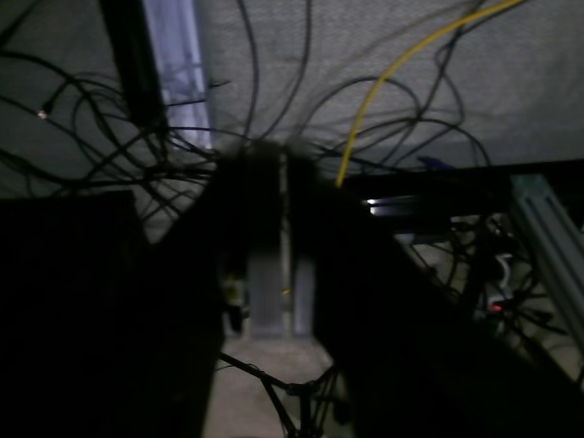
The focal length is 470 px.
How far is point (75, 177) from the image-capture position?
0.79 meters

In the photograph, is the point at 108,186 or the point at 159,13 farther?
the point at 108,186

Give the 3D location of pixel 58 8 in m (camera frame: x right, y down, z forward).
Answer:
(-0.300, -0.270, 0.574)

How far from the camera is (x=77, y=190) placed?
80.9cm

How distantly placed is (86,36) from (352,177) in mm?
465

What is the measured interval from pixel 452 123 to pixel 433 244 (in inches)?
9.52

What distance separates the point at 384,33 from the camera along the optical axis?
62.7 centimetres

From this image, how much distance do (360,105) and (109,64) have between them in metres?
0.37

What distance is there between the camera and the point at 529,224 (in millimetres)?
731

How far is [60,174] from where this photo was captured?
2.571 feet

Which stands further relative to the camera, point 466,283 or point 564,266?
point 466,283

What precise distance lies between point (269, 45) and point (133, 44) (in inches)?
7.12

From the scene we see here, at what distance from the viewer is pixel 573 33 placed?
64.1cm

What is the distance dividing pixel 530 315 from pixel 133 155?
78.1 cm

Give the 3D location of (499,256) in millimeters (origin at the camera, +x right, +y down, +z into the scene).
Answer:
(379, 67, 865)

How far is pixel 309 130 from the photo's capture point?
0.74m

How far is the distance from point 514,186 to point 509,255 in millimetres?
137

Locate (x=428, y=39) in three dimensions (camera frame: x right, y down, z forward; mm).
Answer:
(188, -249, 636)

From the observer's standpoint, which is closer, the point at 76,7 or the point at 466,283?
the point at 76,7

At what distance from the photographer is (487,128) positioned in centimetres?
75.6

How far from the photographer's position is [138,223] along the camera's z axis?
0.86 metres
